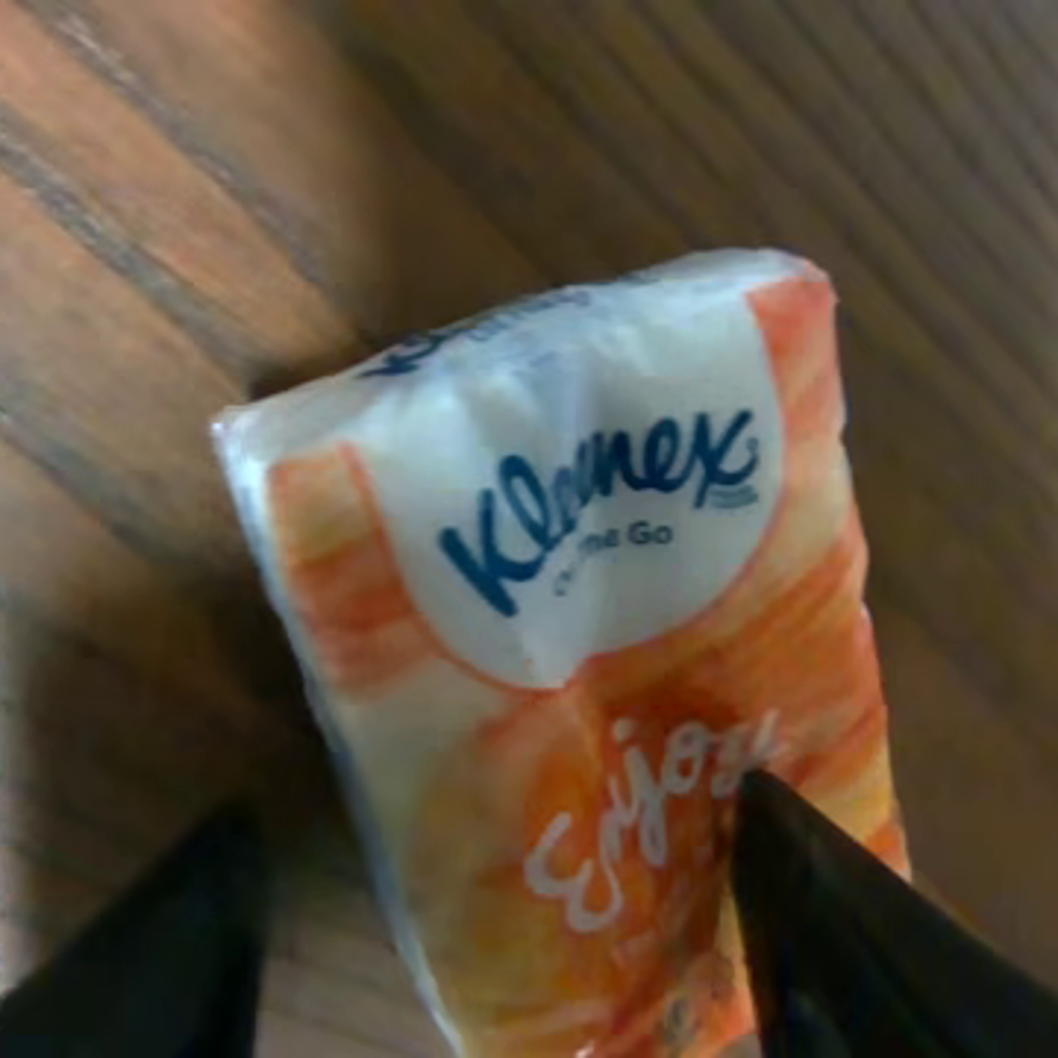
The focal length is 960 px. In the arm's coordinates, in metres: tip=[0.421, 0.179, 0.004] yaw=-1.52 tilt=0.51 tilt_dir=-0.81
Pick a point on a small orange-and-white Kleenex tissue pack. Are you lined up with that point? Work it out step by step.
Small orange-and-white Kleenex tissue pack: at (545, 501)
Going straight down, the gripper lands at: (465, 875)
Offset right in the picture ≈ -0.001 m
Offset up in the picture ≈ 0.038 m
Picture right, in the arm's axes = (cos(yaw), sin(yaw)) = (cos(-1.52), sin(-1.52)) = (0.051, -0.999)
Picture up, in the arm's axes = (-sin(yaw), cos(yaw)) = (0.999, 0.051)
Move = offset right × picture right + offset up × picture up = -0.001 × (0.051, -0.999) + 0.038 × (0.999, 0.051) = (0.038, 0.003) m
Target = tip + move = (0.421, 0.179) + (0.038, 0.003) = (0.459, 0.182) m
Length of the move = √(0.038² + 0.003²) = 0.038 m
Lined up (within 0.02 m)? 0.038 ≥ 0.02, so no
